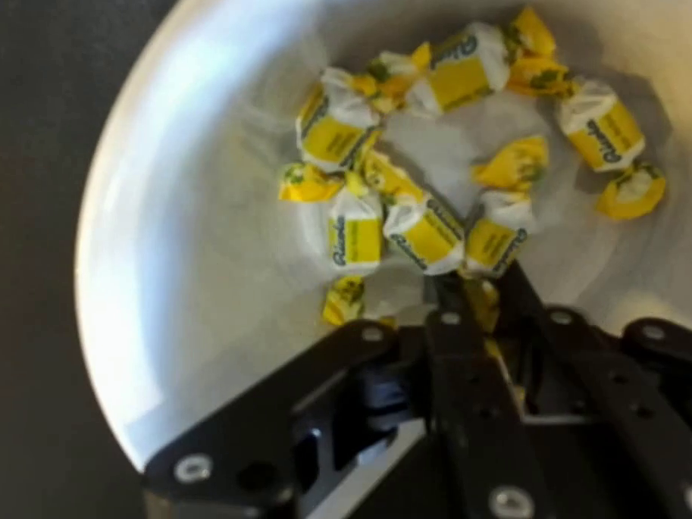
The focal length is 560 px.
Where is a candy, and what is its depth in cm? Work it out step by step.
Position in the image: (632, 195)
Edges: (616, 178), (650, 211)
Size in pixels = √((650 - 616)² + (211 - 178)²) = 47 px
True size ≈ 1.3 cm
Distance from the camera = focal length × true size / size in pixels = 560 × 1.3 / 47 = 15.5 cm
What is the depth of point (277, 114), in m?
0.14
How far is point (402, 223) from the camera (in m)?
0.15
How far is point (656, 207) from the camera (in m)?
0.15
